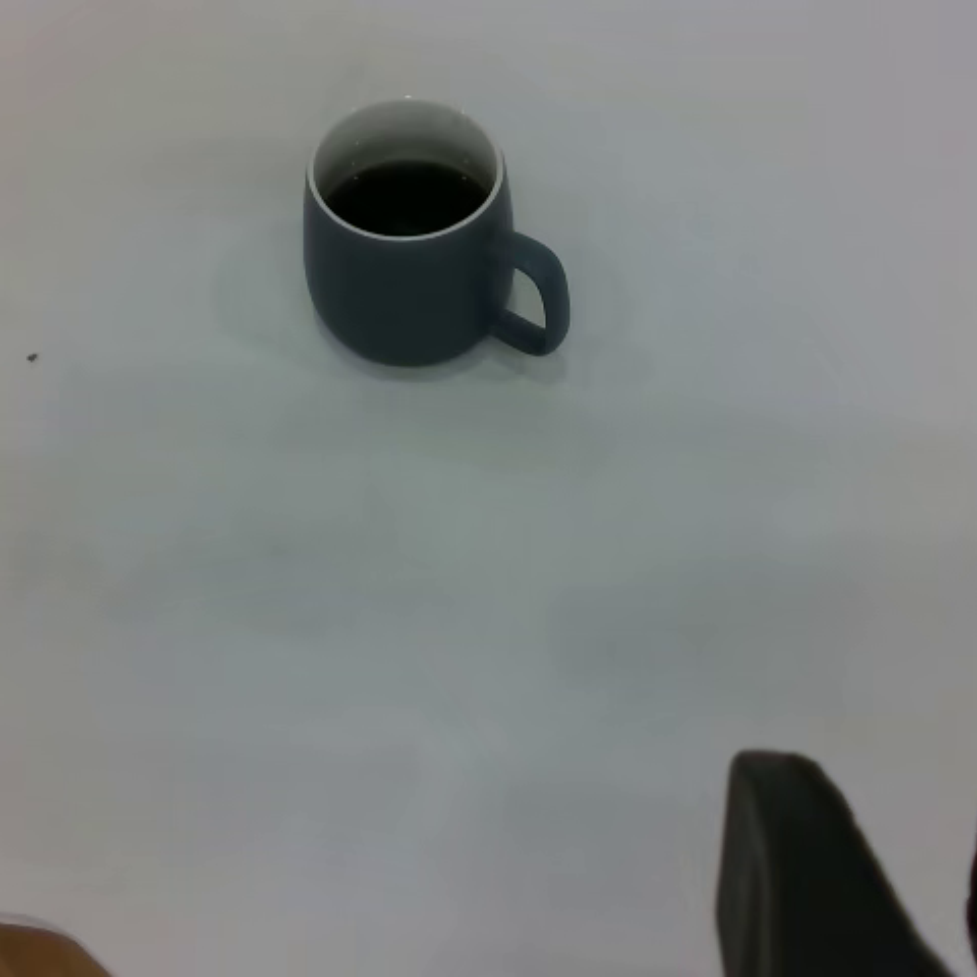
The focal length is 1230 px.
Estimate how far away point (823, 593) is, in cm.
52.0
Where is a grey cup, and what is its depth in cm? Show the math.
Pixel: (399, 255)
Endpoints: (419, 102), (444, 362)
Apparent size = sqrt((444 - 419)^2 + (362 - 102)^2) = 261 px
True size ≈ 11.4 cm
Depth = focal length * true size / apparent size = 1230 * 11.4 / 261 = 53.7 cm
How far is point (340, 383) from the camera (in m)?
0.568
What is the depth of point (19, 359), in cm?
57.2
